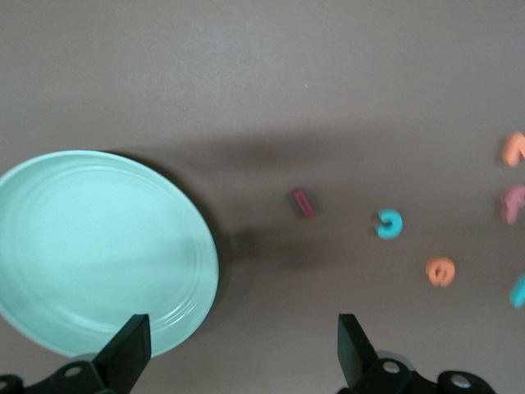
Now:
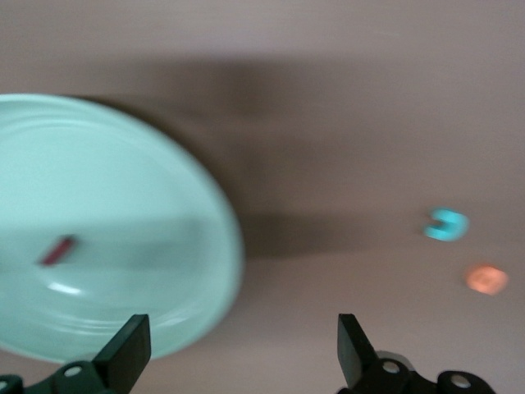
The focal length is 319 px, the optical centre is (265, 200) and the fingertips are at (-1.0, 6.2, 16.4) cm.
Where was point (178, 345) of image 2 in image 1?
[176, 342]
